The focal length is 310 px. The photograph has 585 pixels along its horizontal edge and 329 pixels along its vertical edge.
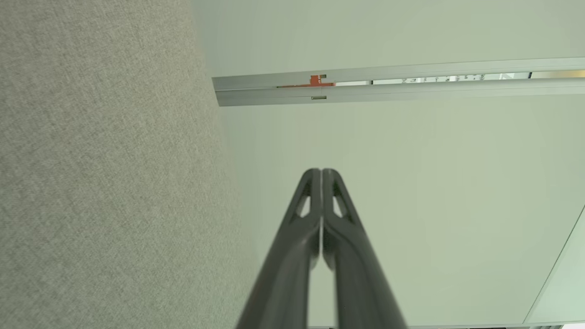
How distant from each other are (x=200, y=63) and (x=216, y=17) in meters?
0.355

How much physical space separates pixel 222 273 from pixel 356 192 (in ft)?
1.752

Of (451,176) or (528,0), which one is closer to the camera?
(528,0)

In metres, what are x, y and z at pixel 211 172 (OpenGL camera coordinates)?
(-0.093, -0.009, -0.357)

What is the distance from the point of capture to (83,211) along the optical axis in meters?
0.182

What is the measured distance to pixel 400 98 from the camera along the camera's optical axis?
688 mm

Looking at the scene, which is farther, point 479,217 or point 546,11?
point 479,217

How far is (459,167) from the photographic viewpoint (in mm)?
769

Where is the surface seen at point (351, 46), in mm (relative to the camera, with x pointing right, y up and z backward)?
(127, 254, -635)

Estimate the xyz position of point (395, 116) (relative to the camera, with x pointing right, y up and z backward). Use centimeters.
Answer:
(24.8, 11.7, -71.2)

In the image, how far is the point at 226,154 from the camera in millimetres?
416

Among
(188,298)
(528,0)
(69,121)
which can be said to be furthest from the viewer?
(528,0)

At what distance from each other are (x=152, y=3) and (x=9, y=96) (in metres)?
0.154

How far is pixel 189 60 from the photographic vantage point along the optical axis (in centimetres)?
31.7

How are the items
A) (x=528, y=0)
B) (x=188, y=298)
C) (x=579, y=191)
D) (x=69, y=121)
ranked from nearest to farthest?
(x=69, y=121) → (x=188, y=298) → (x=528, y=0) → (x=579, y=191)

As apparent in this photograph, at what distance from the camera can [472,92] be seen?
663 mm

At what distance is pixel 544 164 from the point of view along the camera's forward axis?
741 millimetres

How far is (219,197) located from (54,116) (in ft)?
0.742

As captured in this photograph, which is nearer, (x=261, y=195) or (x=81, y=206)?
(x=81, y=206)

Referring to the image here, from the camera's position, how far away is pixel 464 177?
30.88 inches

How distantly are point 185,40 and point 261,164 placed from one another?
0.524 m

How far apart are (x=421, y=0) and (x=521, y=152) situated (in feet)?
1.544

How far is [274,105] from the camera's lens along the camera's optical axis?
0.727 metres
